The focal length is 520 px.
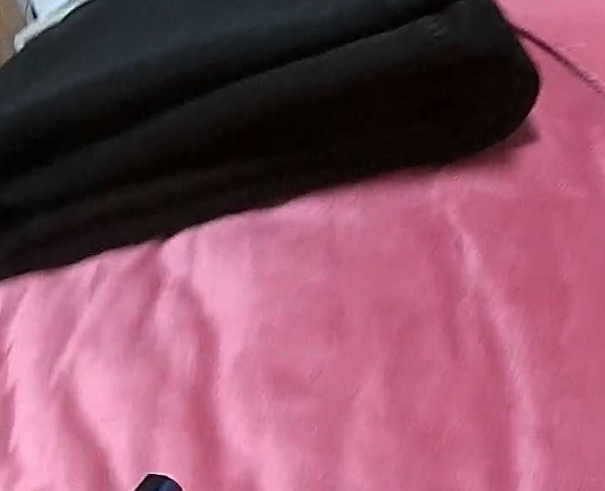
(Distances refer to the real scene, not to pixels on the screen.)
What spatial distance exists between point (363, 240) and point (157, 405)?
0.088 metres

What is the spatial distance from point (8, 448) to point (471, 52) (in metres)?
0.207

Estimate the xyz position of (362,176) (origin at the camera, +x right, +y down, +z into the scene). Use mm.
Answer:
(23, -27, 202)

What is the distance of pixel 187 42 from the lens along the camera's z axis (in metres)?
0.179

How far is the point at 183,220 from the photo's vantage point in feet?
0.693

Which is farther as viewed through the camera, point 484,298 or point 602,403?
point 484,298

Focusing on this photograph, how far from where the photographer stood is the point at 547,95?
0.211m

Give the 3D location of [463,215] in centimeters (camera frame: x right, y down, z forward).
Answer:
(5.5, -1.1, 17.4)

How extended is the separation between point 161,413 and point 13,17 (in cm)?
229.0

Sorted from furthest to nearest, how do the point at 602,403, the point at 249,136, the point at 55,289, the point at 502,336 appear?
the point at 55,289 → the point at 249,136 → the point at 502,336 → the point at 602,403

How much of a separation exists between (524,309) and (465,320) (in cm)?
1.8

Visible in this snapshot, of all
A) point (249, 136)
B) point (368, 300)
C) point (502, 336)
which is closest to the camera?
point (502, 336)

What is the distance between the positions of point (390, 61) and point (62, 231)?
152 millimetres

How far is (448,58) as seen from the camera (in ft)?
0.514

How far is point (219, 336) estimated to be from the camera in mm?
167

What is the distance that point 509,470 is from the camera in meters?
0.109

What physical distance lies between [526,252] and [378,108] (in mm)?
70

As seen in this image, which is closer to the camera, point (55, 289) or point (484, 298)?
point (484, 298)

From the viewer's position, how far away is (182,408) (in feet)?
0.493

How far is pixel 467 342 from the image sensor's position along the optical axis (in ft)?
0.455

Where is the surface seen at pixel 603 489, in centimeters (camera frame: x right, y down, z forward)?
(6.9, 5.6, 9.7)

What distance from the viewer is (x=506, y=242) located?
0.525 feet

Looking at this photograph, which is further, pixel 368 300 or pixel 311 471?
pixel 368 300
